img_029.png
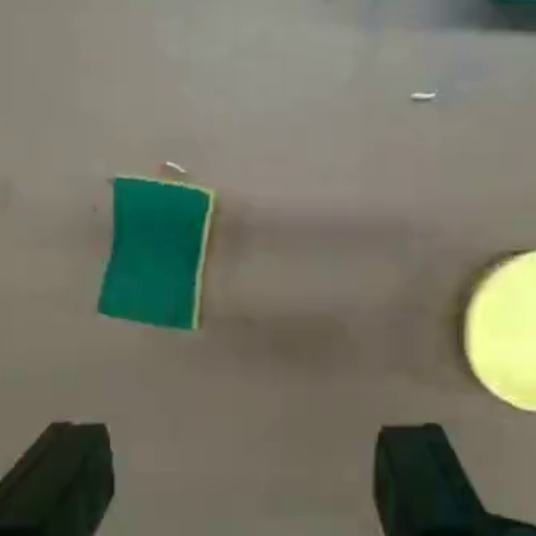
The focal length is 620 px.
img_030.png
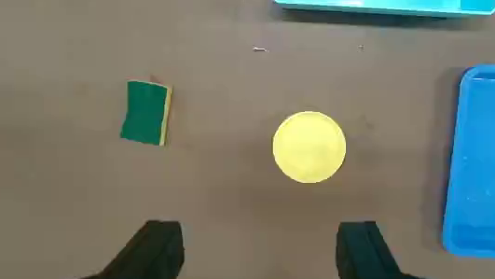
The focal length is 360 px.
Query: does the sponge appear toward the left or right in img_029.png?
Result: left
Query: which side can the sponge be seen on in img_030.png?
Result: left
